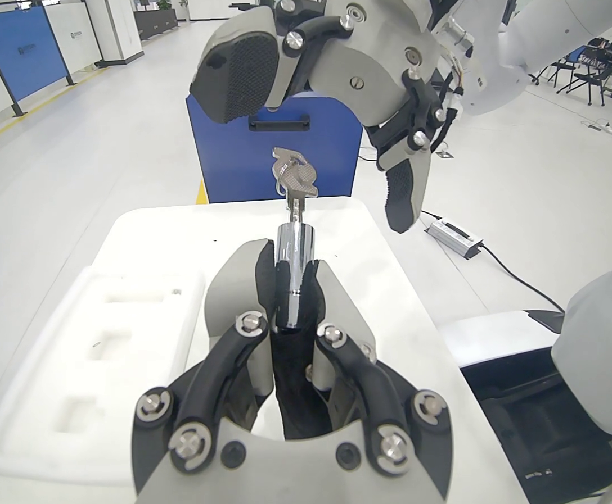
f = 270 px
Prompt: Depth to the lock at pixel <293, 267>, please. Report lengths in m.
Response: 0.116 m

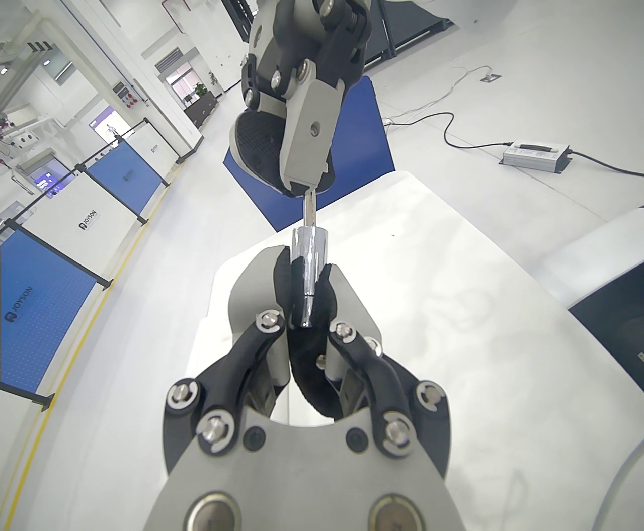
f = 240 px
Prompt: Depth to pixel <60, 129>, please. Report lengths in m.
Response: 4.095 m

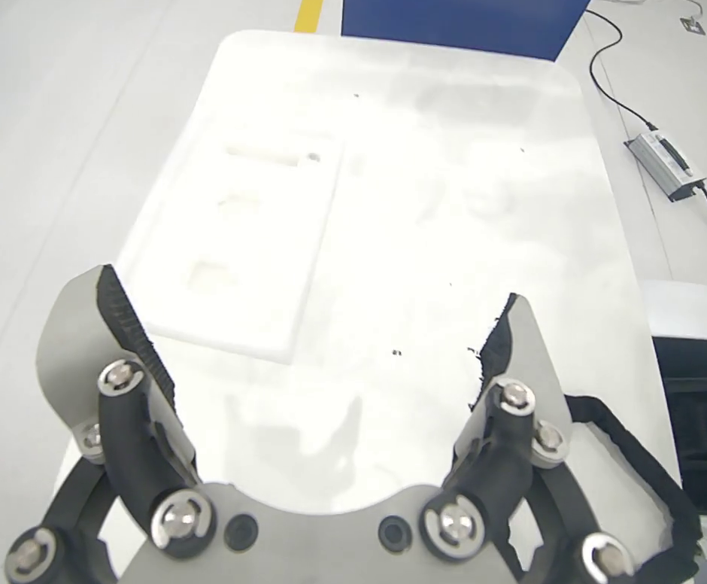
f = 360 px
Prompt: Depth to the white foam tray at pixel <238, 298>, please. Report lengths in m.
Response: 0.349 m

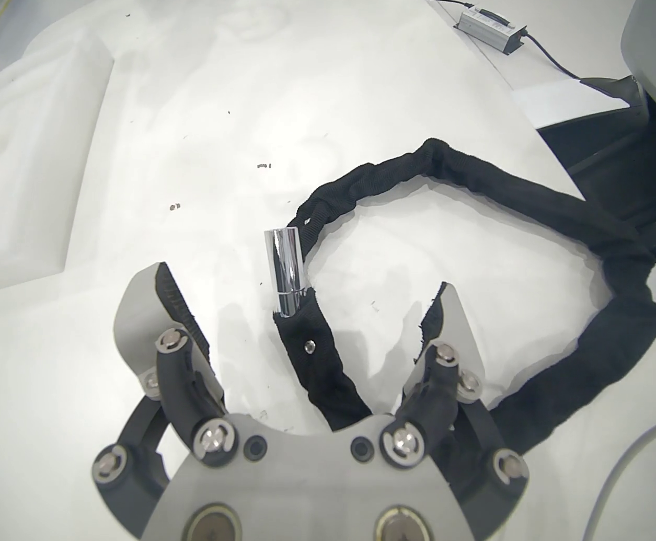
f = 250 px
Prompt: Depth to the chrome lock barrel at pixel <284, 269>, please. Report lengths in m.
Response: 0.124 m

